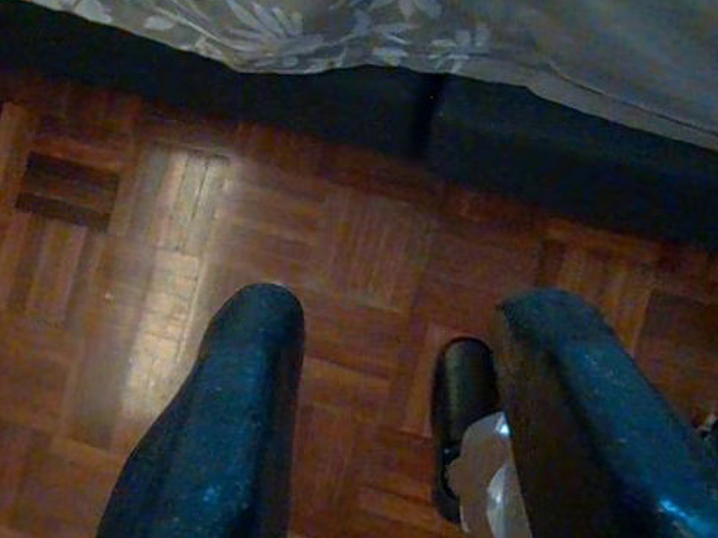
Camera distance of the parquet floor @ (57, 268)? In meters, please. approximately 0.711 m
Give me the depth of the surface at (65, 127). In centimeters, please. approximately 71.8 cm
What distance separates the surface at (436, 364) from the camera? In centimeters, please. approximately 66.6 cm
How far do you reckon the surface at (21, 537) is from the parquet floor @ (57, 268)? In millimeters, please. approximately 330 mm
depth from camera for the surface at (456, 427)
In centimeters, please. approximately 60.2 cm
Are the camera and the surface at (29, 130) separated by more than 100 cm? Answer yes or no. no
